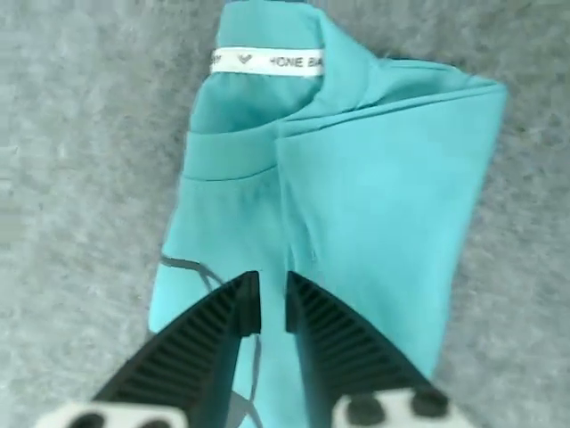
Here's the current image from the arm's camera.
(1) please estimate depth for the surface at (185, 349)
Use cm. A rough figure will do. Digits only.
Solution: 10
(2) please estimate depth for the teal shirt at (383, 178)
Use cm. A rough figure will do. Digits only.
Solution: 16
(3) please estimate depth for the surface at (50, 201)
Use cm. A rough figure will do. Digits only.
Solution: 22
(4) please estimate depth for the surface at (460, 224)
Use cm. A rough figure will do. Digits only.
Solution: 16
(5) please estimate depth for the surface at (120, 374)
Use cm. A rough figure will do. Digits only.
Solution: 9
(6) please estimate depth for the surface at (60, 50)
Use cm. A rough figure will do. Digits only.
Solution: 21
